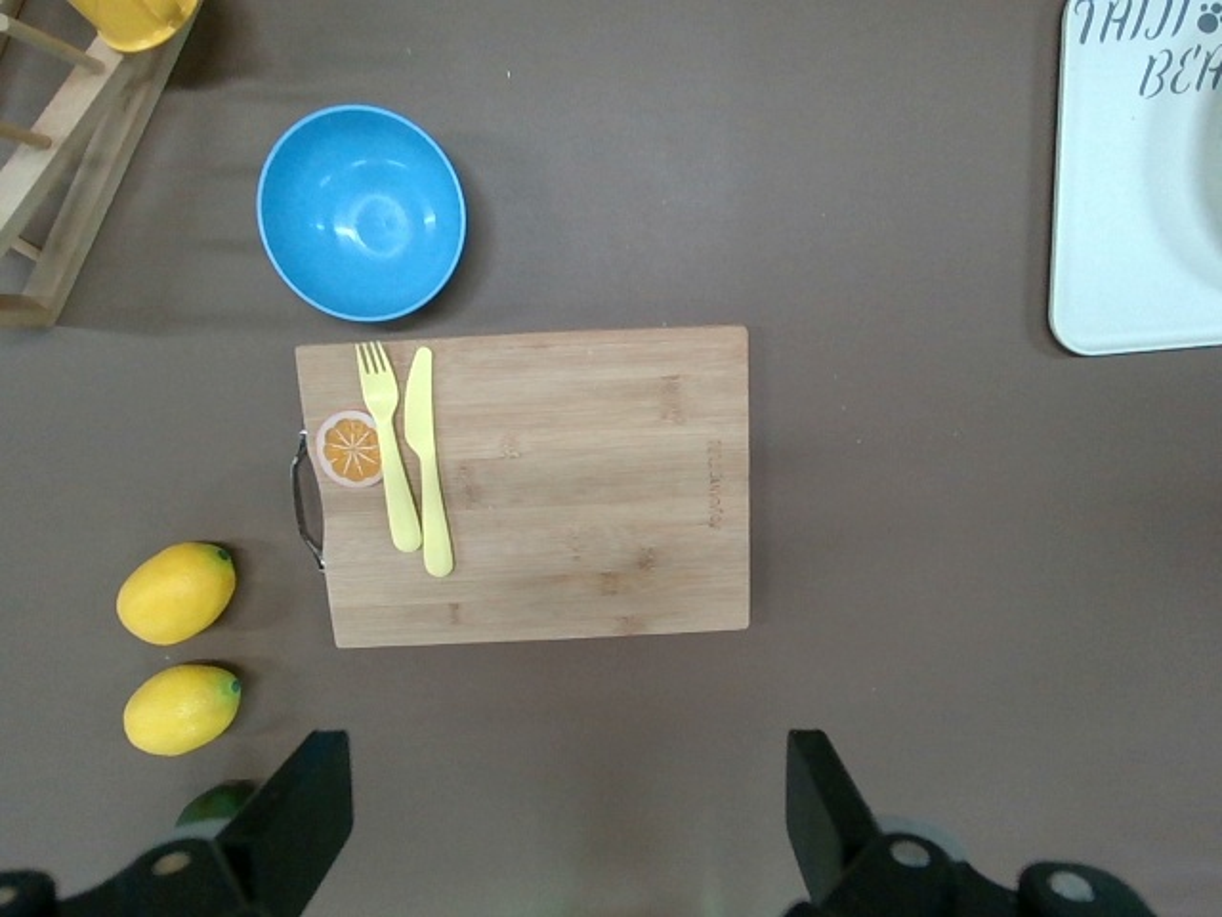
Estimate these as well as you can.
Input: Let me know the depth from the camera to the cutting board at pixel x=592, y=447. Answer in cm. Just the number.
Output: 55.2
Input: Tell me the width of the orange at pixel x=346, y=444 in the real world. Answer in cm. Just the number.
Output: 4.6
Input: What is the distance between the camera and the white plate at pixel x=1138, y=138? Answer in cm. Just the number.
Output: 52.8
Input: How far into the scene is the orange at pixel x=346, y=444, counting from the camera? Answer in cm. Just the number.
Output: 54.3
